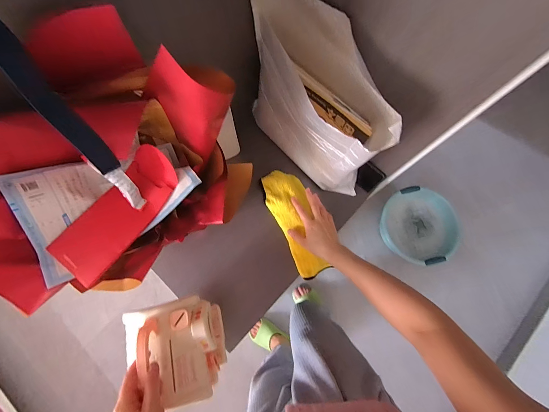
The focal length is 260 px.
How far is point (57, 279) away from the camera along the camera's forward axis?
1.227ft

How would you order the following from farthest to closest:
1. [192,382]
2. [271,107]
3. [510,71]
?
1. [271,107]
2. [192,382]
3. [510,71]

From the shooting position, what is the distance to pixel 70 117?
250mm

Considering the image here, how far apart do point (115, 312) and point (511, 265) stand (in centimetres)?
190.2

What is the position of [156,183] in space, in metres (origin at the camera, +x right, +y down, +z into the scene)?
(-0.188, -0.036, 0.419)

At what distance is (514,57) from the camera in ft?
1.112

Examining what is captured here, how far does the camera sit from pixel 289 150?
715 mm

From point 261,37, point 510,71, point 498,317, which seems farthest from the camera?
point 498,317

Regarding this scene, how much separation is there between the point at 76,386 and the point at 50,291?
125.4 cm

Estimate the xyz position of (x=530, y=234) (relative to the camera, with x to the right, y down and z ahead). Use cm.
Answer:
(129.6, 14.5, 133.1)

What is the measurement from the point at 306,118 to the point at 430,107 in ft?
0.701

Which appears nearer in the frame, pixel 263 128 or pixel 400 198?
pixel 263 128

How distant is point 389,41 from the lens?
417 mm

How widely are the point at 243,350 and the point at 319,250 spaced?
36.40 inches

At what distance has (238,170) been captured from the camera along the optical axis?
1.553 ft

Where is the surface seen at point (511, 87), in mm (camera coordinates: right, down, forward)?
(328, -164, 364)

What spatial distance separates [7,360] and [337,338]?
150.6 cm

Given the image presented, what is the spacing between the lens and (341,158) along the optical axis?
51.8 centimetres

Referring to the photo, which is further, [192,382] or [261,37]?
[261,37]

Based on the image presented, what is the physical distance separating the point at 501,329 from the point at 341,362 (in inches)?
45.69

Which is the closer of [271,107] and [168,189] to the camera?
[168,189]

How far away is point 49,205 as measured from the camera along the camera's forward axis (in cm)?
38.2

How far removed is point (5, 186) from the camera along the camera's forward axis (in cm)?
34.9
